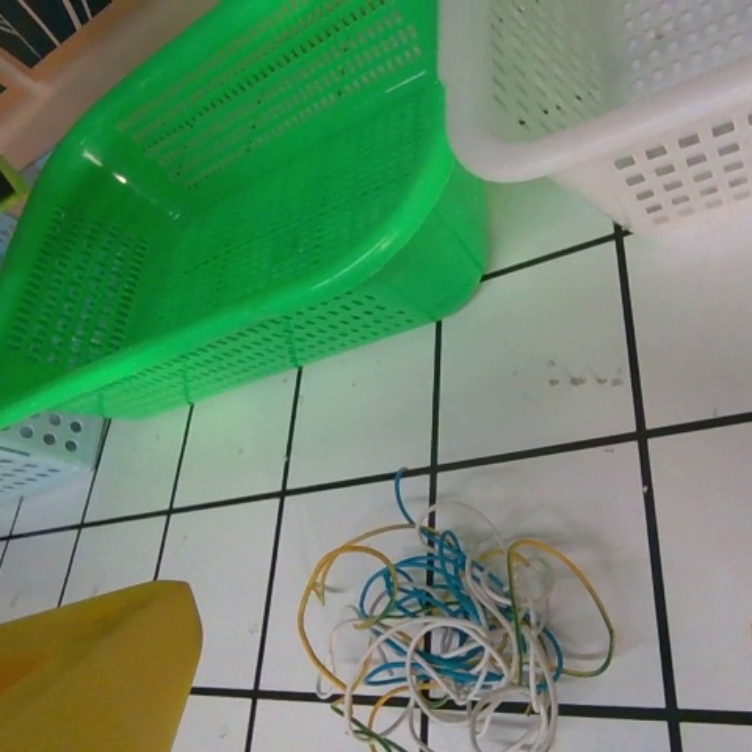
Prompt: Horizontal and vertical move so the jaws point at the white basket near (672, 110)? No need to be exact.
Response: Right by 6 centimetres, up by 6 centimetres

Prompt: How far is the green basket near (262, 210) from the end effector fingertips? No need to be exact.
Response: ~43 centimetres

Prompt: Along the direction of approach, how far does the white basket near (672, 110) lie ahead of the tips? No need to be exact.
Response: ~12 centimetres

